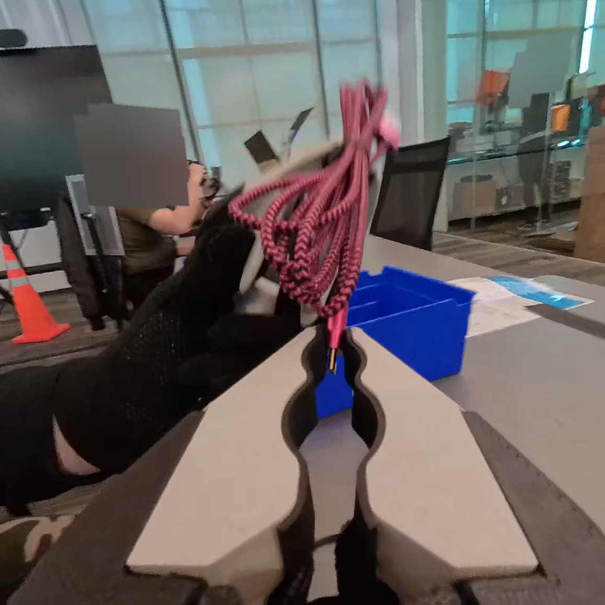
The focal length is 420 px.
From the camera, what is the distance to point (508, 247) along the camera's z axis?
413.3 centimetres

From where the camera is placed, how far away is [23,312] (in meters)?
3.365

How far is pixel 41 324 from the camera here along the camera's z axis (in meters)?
3.400

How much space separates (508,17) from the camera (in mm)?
5150

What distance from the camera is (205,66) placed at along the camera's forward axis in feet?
16.389

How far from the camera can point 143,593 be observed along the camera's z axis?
0.056m

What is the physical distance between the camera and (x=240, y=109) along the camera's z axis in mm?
5183

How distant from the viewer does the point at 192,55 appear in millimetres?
4945

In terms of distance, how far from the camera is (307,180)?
16.1cm

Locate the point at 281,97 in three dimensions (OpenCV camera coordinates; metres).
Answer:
(-0.185, -2.222, 5.249)

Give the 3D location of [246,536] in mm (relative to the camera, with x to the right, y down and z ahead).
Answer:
(-9, 38, 63)

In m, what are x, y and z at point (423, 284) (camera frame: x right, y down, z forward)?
(0.166, -0.019, 0.563)
